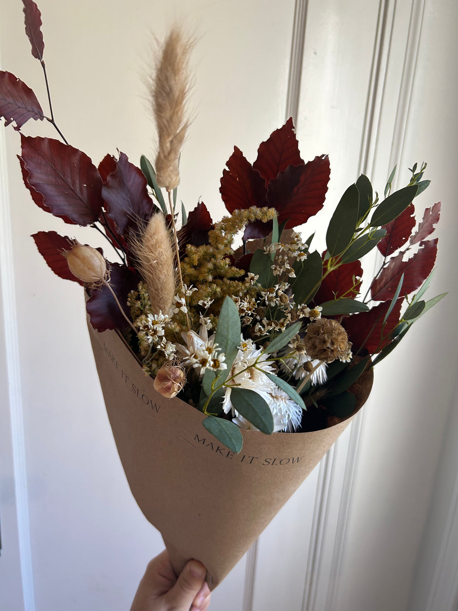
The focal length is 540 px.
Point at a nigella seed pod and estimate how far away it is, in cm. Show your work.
Position in the image: (86, 263)
Edges: (70, 250), (105, 279)
Size in pixels = sqrt((105 - 70)**2 + (279 - 250)**2) = 45 px
True size ~ 3.8 cm
Depth = focal length * true size / size in pixels = 540 * 3.8 / 45 = 45.6 cm
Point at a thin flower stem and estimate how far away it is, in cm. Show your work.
Position in the image: (177, 251)
Edges: (168, 190), (188, 330)
Size in pixels = sqrt((188 - 168)**2 + (330 - 190)**2) = 141 px
True size ~ 12.3 cm
Depth = focal length * true size / size in pixels = 540 * 12.3 / 141 = 47.1 cm
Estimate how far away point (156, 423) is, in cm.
50.9
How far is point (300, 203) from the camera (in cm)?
51.5
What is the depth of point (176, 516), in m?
0.566
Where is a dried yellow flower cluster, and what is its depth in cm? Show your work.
Position in the image: (218, 262)
Edges: (195, 305), (251, 207)
Size in pixels = sqrt((251 - 195)**2 + (305 - 207)**2) = 113 px
True size ~ 10.2 cm
Depth = focal length * true size / size in pixels = 540 * 10.2 / 113 = 48.7 cm
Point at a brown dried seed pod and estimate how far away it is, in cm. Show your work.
Position in the image: (326, 340)
Edges: (306, 330), (348, 352)
Size in pixels = sqrt((348 - 306)**2 + (352 - 330)**2) = 47 px
True size ~ 3.9 cm
Depth = focal length * true size / size in pixels = 540 * 3.9 / 47 = 44.8 cm
